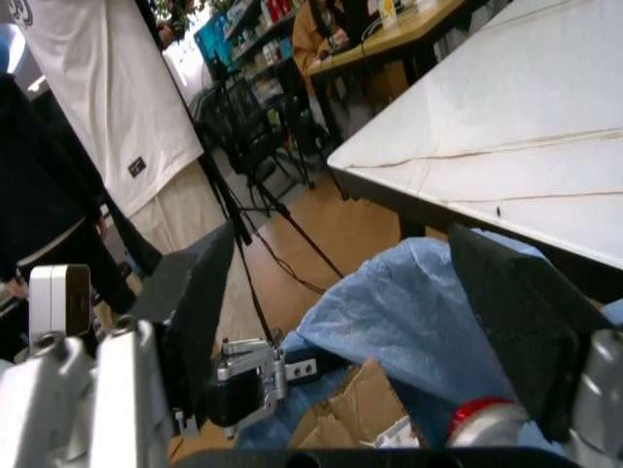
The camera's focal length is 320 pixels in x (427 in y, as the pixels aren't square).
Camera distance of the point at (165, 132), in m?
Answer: 0.964
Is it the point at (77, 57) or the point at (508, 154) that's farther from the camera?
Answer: point at (77, 57)
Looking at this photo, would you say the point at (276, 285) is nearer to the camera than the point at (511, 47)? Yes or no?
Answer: No.
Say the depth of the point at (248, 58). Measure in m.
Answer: 3.343
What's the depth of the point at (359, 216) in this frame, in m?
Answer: 2.025
